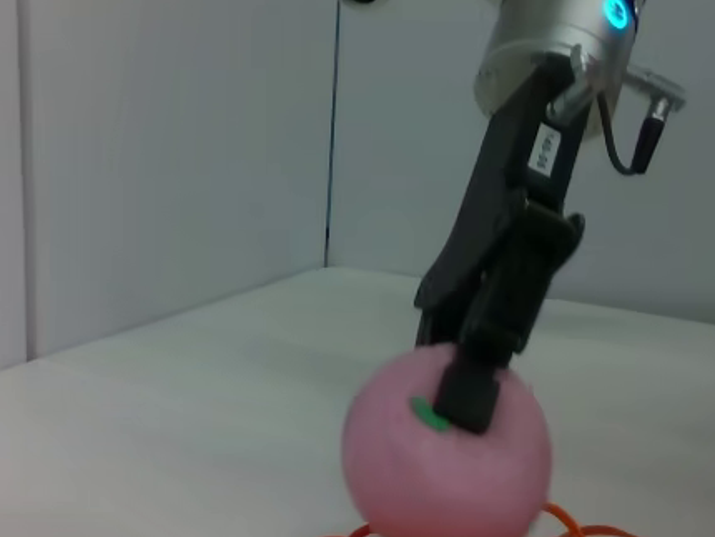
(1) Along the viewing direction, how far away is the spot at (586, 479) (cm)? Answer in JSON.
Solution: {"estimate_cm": 51.6}
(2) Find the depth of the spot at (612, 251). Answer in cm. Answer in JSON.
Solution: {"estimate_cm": 86.1}
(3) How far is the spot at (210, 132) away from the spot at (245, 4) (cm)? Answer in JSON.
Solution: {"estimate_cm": 10.6}
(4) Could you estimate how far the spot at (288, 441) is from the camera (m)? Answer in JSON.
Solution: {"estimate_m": 0.539}
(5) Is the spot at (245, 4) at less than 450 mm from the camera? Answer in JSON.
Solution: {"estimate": false}
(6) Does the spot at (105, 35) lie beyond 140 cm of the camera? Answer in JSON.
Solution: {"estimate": false}
